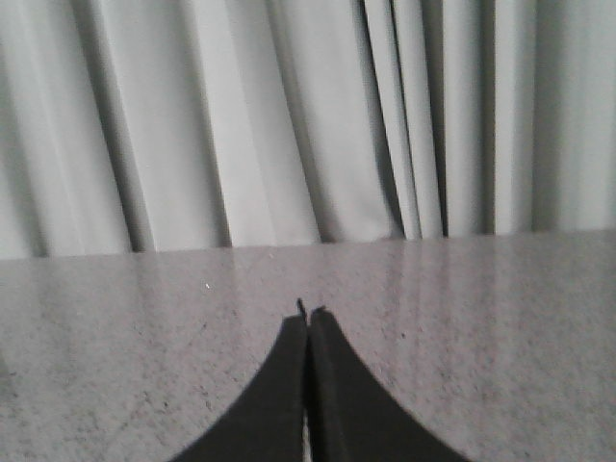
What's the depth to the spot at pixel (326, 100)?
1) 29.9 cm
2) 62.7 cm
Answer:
2
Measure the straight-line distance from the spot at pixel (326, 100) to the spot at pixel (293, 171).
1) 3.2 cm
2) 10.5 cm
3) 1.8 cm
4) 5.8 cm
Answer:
2
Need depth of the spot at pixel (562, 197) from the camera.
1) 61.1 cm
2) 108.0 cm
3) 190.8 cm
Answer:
1
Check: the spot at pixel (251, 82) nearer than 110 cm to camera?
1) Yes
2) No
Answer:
1
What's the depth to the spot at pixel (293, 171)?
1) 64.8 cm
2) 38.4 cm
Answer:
1
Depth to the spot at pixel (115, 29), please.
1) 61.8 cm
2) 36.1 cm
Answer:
1
